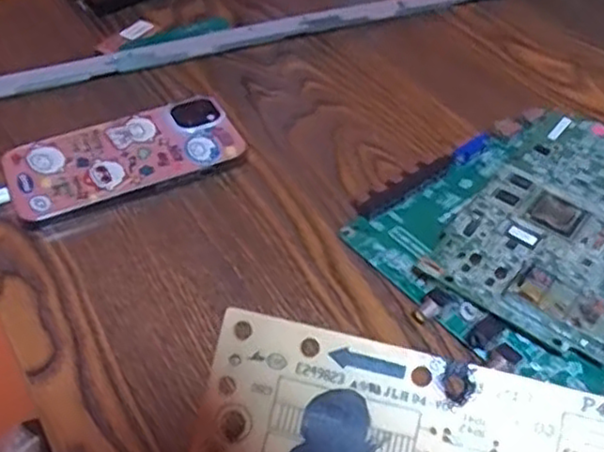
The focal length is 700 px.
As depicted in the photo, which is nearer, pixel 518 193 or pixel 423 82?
pixel 518 193

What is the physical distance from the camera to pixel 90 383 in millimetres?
340

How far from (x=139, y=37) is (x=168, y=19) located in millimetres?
36

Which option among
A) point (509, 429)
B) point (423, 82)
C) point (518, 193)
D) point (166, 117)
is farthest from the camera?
point (423, 82)

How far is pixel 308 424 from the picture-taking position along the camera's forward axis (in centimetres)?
14.9

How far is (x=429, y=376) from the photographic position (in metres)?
0.149

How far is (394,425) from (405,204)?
0.909ft

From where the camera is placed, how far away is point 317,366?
15.1 centimetres

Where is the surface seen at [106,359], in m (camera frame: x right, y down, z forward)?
(-0.098, 0.067, 0.349)

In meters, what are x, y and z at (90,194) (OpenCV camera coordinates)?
(-0.127, -0.019, 0.418)

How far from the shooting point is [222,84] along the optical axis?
50.7cm

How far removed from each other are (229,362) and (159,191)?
0.288m

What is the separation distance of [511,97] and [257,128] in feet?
0.600

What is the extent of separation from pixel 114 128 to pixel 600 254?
30.2 centimetres

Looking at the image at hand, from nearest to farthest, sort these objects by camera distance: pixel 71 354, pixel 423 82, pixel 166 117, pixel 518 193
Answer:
1. pixel 71 354
2. pixel 518 193
3. pixel 166 117
4. pixel 423 82

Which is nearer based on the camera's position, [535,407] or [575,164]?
[535,407]

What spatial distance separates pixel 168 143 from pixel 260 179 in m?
0.064

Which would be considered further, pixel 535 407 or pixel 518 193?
pixel 518 193

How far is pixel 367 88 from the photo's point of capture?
0.508 meters

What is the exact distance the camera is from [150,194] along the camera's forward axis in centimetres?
42.5

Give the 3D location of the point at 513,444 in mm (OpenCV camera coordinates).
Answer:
(43, 45, 145)

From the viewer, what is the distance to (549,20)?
0.606 m

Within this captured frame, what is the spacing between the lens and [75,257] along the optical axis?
0.396 metres
